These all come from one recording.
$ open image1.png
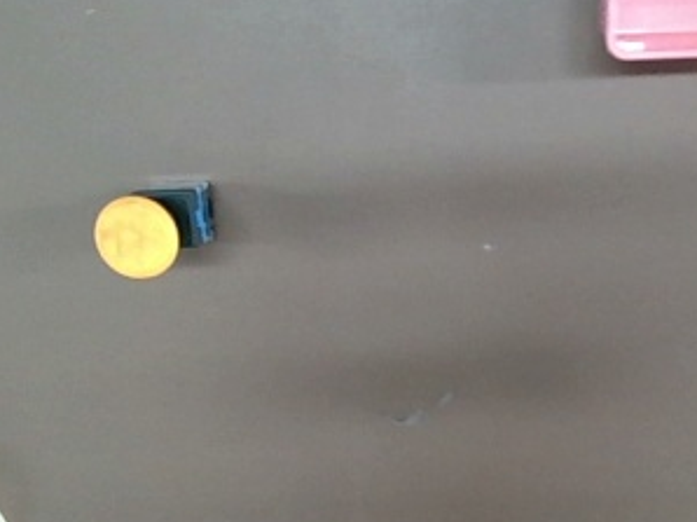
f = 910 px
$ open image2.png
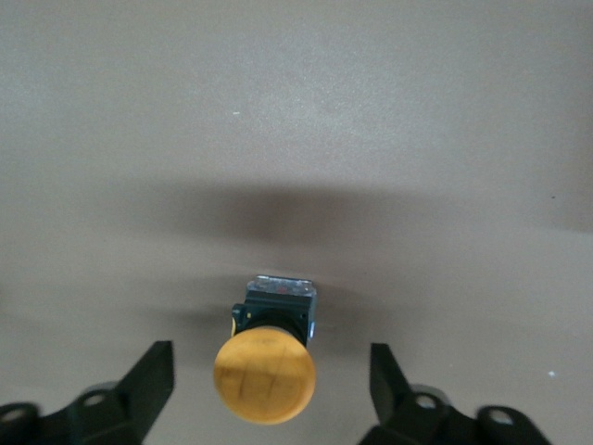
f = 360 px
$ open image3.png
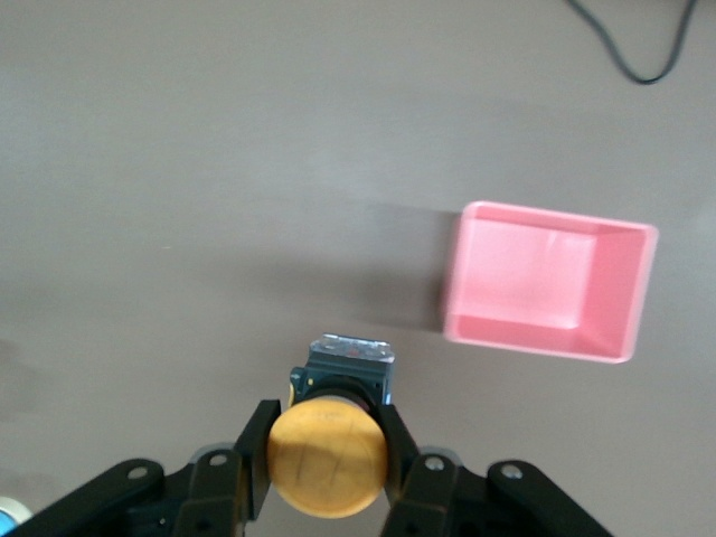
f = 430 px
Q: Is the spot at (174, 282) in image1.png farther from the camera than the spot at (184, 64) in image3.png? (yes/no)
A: Yes.
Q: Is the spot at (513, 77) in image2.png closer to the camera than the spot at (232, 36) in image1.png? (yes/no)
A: Yes.
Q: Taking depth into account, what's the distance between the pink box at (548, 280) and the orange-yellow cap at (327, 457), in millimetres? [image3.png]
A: 330 millimeters.
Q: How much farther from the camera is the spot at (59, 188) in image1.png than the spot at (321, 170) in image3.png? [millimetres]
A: 126 millimeters.
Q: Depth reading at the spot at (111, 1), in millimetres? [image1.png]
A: 487 millimeters.
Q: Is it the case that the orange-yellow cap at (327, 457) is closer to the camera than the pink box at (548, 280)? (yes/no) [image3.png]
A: Yes.
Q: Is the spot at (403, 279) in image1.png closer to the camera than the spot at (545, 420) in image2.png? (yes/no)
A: No.
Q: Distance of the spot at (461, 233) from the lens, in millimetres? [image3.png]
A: 393 millimeters.
